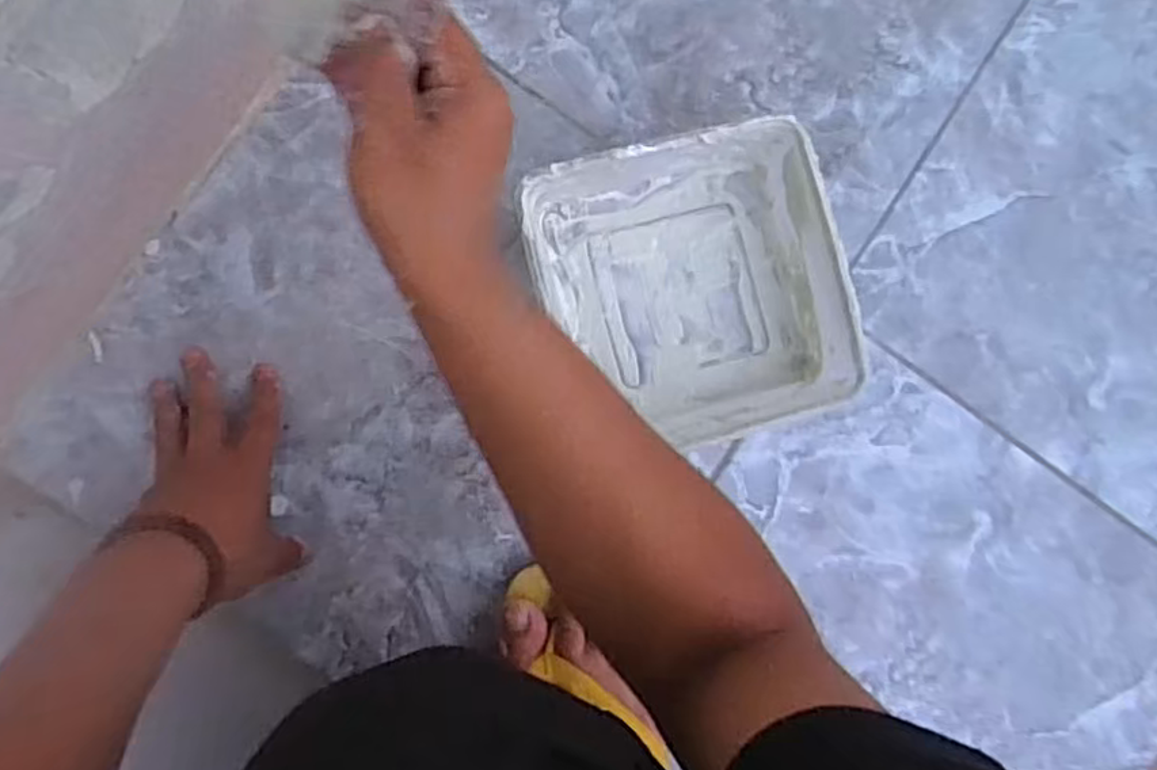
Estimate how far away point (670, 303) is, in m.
0.537
